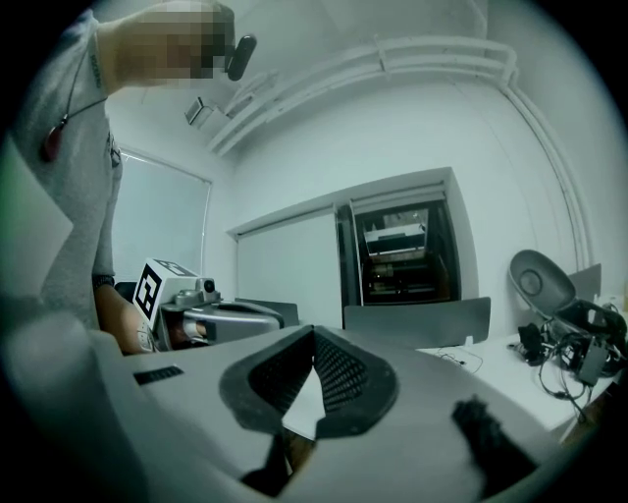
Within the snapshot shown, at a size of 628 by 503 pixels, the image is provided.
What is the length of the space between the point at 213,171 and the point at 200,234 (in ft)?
2.65

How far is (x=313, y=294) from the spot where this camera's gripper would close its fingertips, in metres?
1.09

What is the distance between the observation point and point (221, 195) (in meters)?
1.56

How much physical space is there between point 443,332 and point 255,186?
1921 millimetres

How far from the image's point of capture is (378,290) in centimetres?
107.5

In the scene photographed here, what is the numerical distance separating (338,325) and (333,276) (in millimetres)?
375

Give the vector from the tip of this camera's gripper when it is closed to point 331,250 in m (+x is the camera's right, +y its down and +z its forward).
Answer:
(0.119, -0.064, 1.028)

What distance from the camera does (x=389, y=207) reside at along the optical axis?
102.2 centimetres

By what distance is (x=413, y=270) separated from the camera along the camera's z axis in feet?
3.27

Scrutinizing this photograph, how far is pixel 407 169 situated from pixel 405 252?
1.961ft

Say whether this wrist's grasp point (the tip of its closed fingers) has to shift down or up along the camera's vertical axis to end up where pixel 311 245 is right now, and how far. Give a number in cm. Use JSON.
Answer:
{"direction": "up", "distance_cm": 10.6}

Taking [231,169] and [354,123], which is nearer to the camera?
[354,123]

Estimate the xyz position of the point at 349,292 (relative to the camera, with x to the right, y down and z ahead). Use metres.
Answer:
(0.251, 0.310, 1.087)

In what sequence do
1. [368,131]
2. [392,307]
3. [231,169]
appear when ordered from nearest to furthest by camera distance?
[392,307], [368,131], [231,169]

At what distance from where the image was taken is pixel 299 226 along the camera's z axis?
129.6 centimetres

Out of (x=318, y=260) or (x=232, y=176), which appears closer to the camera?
(x=318, y=260)

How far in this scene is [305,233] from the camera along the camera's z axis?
49.53 inches

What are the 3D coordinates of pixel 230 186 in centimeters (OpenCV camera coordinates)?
(-112.0, -84.5, 166.2)

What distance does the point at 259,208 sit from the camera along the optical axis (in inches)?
53.14

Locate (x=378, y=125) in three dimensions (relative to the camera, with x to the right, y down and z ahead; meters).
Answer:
(0.482, -0.990, 0.901)

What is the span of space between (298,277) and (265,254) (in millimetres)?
461

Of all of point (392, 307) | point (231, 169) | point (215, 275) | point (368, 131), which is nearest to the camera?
point (392, 307)

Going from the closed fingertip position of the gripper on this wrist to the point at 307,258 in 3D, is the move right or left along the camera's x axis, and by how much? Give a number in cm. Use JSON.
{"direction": "left", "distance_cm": 6.9}

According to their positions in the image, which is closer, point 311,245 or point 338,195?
point 338,195

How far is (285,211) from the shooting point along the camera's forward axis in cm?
125.6

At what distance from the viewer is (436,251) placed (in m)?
0.93

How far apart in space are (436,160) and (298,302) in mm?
1450
